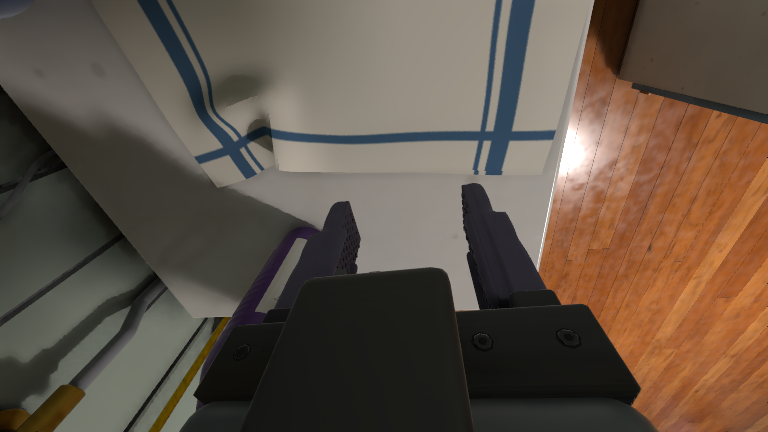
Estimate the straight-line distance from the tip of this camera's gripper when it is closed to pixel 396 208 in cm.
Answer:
16.3

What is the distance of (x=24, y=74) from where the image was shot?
0.888 feet

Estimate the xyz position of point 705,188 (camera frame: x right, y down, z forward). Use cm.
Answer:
(132.5, -11.3, 114.5)

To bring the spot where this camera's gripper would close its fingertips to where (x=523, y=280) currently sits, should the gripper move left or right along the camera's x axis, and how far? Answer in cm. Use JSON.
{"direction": "right", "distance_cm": 3.0}

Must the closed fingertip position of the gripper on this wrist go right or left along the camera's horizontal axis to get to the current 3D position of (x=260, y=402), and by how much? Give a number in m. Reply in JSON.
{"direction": "left", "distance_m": 0.031}

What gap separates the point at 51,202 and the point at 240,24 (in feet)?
1.093

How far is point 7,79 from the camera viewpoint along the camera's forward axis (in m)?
0.275

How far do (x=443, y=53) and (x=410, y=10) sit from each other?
4.1 centimetres

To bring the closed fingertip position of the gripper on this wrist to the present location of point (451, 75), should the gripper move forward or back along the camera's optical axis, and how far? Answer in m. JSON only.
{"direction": "forward", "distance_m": 0.081}

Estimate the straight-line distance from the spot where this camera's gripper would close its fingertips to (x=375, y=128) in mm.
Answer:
141

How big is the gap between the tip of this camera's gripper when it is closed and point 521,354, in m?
0.105

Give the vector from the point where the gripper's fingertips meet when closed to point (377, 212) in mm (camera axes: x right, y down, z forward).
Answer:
(-21, -3, 168)

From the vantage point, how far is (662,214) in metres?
1.226

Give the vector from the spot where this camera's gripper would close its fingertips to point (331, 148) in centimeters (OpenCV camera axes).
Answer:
(-6.7, -6.8, 12.5)

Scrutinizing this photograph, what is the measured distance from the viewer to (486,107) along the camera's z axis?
0.822ft

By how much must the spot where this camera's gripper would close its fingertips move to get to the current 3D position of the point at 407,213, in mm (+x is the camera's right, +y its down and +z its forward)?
(14, -2, 165)

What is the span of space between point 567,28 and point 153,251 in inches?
21.17

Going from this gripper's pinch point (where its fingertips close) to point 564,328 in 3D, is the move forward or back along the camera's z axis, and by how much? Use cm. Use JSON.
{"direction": "back", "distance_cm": 9.6}

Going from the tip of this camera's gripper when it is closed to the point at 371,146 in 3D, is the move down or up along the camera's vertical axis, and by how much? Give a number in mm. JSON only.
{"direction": "up", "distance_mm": 68}

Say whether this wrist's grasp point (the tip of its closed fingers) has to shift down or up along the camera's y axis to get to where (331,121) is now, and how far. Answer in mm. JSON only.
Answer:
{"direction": "up", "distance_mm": 90}
